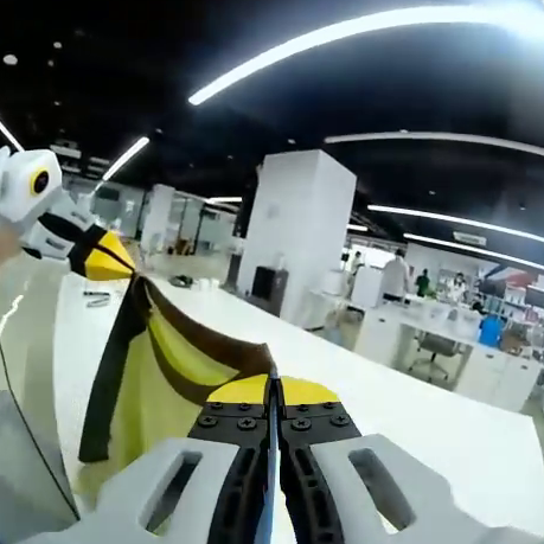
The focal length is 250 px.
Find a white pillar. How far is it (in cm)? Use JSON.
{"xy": [305, 192], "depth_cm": 308.5}
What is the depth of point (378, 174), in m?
3.55
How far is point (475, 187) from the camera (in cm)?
268.5
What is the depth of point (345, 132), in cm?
266.6
